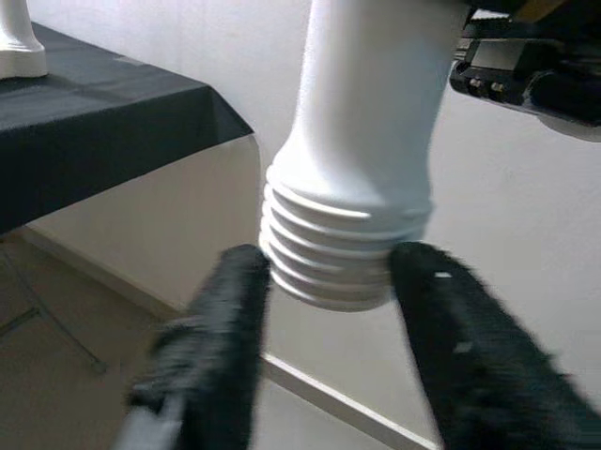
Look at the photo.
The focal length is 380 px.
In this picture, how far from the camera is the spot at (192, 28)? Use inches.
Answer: 25.9 inches
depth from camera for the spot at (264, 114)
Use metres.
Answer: 0.684 metres
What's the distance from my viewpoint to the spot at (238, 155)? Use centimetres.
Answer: 73.8 centimetres
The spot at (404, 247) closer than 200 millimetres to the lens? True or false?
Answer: true
